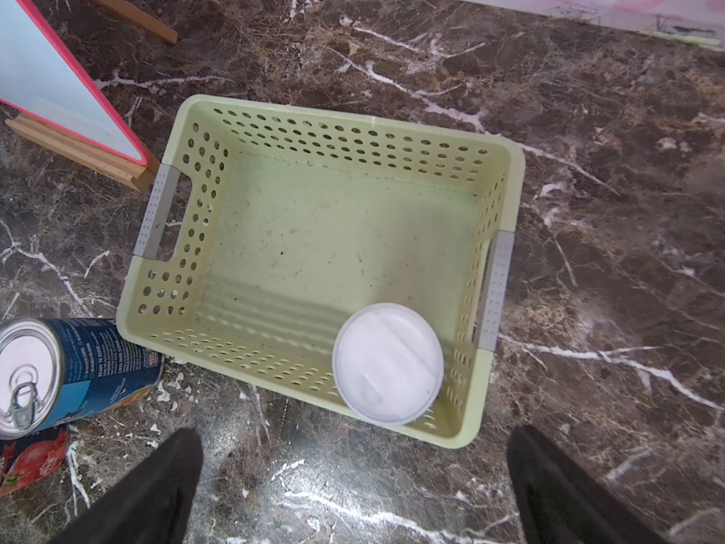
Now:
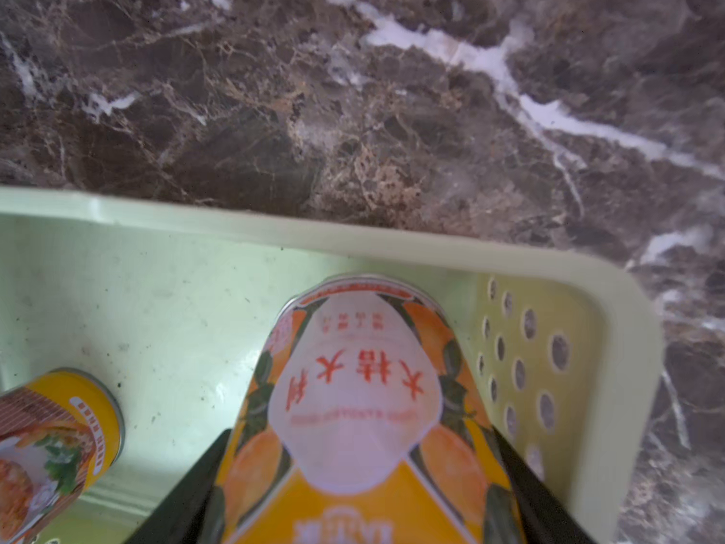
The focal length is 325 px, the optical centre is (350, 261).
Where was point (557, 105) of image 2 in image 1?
[502, 136]
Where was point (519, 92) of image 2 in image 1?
[487, 131]
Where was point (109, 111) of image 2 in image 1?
hidden
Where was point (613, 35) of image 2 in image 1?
[520, 115]
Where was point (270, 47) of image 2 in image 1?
[389, 110]
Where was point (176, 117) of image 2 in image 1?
hidden
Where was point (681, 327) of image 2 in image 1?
[562, 224]
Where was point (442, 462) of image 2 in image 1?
moved
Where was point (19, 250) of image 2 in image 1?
[251, 183]
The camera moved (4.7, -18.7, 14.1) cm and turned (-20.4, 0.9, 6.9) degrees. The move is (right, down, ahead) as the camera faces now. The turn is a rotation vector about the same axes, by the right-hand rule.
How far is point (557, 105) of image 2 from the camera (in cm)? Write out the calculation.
Match in image 1: (502, 136)
Lens distortion: small, but non-square pixels can throw off triangulation
Depth ≈ 12.7 cm
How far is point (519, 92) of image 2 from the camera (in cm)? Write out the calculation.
Match in image 1: (487, 131)
Lens distortion: small, but non-square pixels can throw off triangulation
Depth ≈ 12.8 cm
